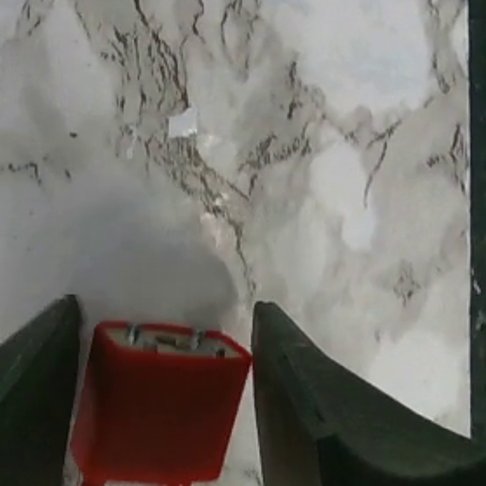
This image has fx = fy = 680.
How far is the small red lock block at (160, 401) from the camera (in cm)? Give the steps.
Actual span ≈ 3.4 cm
Edges: (144, 483), (176, 326)
Span in the image = √((176 − 144)² + (483 − 326)²) = 160 px
Depth = focal length × actual span / span in the image = 680 × 3.4 / 160 = 14.4 cm
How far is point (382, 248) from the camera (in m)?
0.17
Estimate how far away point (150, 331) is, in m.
0.15
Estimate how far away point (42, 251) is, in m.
0.15
